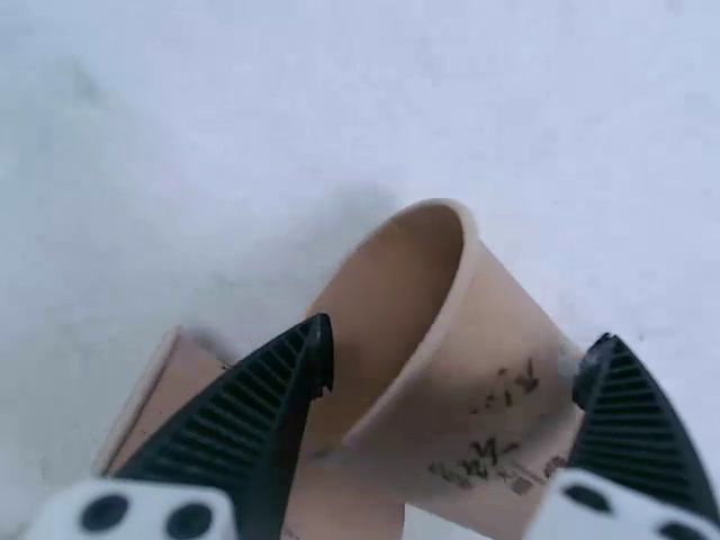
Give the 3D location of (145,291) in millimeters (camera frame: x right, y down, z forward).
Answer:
(-82, 8, 184)

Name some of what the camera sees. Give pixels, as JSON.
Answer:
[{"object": "tilted cup", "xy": [483, 359]}]

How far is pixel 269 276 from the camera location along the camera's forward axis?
17.9cm

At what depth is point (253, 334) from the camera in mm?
187

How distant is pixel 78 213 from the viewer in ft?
0.58

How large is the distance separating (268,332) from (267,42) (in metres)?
0.10

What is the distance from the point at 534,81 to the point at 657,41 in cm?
3.6

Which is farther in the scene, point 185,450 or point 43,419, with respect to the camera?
point 43,419

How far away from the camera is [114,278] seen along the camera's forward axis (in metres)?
0.18

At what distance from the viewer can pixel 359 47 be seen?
155mm

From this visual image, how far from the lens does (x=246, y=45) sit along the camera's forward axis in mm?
157

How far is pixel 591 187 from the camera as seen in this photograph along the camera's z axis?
163 millimetres

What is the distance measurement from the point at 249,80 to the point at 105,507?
128mm

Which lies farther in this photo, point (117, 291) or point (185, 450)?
point (117, 291)

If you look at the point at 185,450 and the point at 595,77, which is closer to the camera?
the point at 185,450

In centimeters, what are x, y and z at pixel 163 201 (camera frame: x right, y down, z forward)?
(-7.1, -2.3, 17.3)

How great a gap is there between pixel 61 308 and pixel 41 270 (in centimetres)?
1.6

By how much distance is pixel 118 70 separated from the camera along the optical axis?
0.16 m
